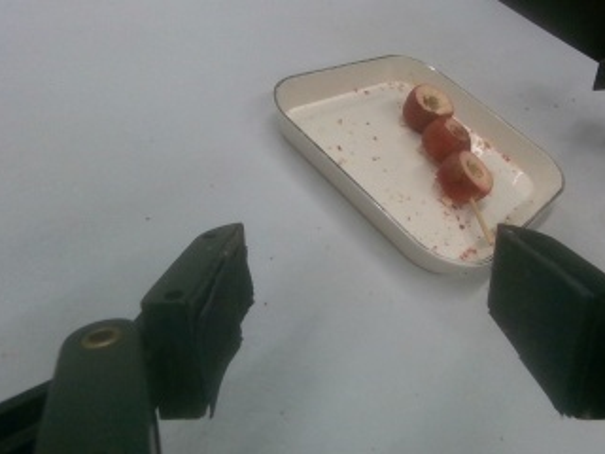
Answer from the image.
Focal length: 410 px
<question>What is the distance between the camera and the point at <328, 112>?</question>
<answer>The depth is 254 millimeters.</answer>
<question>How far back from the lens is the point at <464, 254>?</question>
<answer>205 millimeters, roughly.</answer>
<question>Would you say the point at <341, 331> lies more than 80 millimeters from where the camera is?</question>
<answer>yes</answer>
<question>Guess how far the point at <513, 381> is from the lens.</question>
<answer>That's 168 millimeters.</answer>
